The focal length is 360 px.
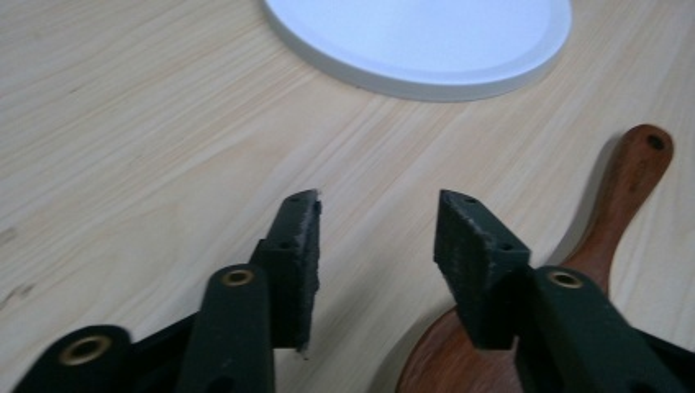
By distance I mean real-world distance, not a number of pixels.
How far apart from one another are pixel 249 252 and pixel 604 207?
16.3 cm

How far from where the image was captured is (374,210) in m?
0.16

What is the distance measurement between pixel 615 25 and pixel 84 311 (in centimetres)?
34.9

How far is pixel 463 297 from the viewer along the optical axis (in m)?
0.09

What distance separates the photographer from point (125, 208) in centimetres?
15.1

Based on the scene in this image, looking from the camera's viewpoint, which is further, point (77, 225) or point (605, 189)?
point (605, 189)

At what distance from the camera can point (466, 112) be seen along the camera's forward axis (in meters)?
0.20

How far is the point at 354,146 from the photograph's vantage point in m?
0.18

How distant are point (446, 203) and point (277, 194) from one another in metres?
0.09

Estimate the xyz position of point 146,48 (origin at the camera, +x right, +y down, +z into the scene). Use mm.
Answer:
(-113, -84, 199)

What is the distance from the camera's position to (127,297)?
13.4 cm

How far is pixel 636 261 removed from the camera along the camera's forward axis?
0.522 ft

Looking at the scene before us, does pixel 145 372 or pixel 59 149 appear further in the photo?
pixel 59 149

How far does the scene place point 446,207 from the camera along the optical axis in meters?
0.10

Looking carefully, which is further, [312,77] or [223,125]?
[312,77]

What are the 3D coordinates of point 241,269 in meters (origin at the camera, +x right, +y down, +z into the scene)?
(-0.021, 0.015, 0.072)

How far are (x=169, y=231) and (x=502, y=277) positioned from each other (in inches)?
5.11

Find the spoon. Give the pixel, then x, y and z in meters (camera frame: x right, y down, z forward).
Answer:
[610, 221], at (0.120, 0.011, 0.161)
